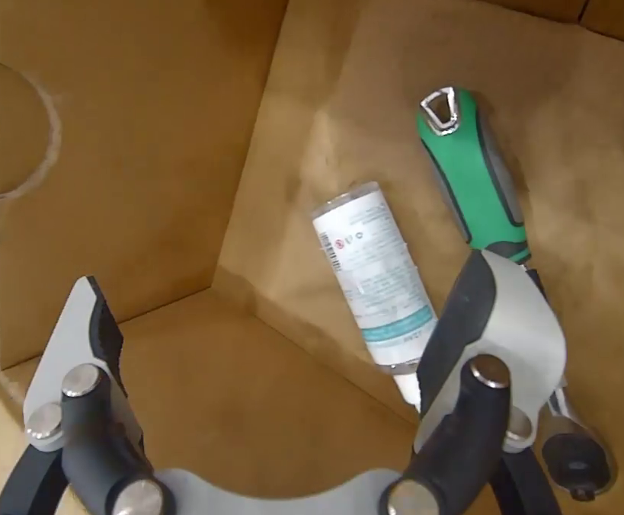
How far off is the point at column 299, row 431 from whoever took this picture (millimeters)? I'd say 206mm.
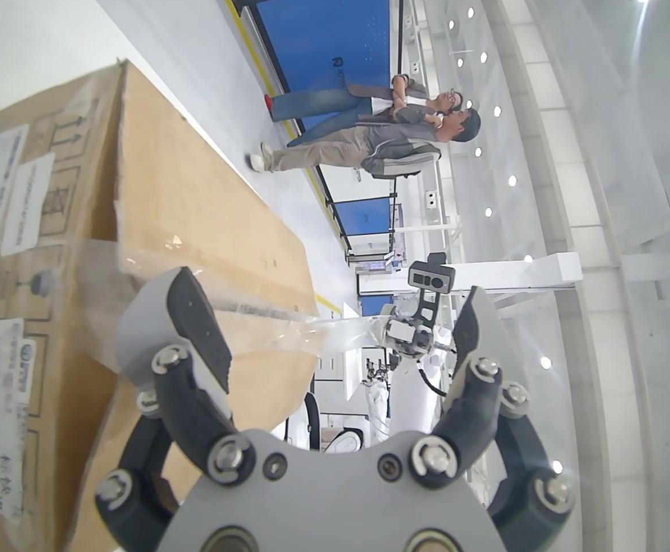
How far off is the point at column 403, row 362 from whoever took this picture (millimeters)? I'd say 460mm.
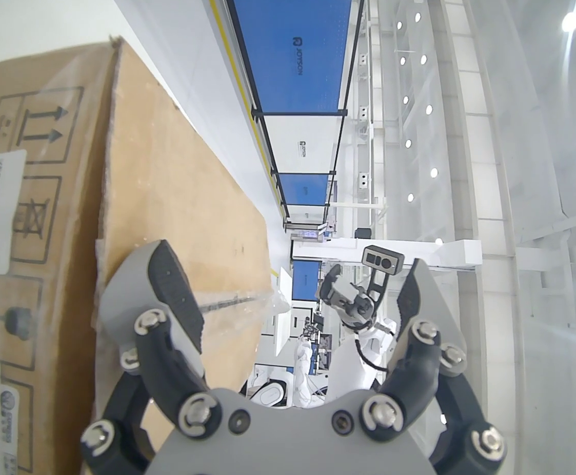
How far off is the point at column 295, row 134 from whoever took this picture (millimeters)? I'd say 3261mm.
